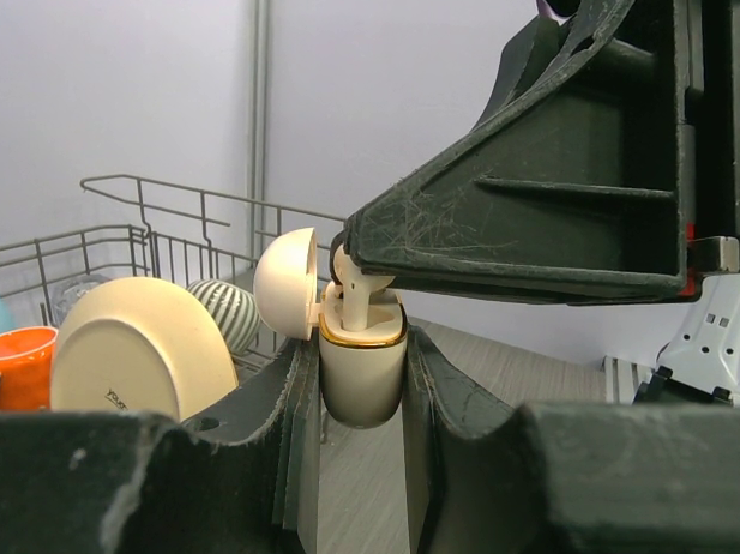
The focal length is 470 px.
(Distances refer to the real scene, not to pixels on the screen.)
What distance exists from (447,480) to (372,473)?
47.8cm

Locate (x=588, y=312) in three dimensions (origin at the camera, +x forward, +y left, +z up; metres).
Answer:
(0.790, -0.369, -0.060)

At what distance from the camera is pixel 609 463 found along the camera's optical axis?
32mm

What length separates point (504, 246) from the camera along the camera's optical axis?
0.378ft

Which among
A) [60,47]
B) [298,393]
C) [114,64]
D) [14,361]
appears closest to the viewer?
[298,393]

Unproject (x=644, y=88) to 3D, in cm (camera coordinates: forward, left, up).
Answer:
(12.4, -7.3, 5.1)

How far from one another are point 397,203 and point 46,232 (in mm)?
677

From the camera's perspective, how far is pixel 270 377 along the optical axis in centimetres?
9.8

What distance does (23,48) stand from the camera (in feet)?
1.802

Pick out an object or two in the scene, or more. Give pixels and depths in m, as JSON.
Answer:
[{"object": "cream charging case", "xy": [362, 368], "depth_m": 0.112}]

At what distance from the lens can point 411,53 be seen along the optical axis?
78.4 cm

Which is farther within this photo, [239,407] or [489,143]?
[489,143]

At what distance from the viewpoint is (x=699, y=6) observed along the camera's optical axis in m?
0.123

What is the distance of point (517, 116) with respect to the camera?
118mm

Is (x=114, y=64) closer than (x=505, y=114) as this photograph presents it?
No

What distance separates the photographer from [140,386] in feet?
1.129

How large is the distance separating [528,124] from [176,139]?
0.773m

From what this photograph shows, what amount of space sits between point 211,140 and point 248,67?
0.165 meters
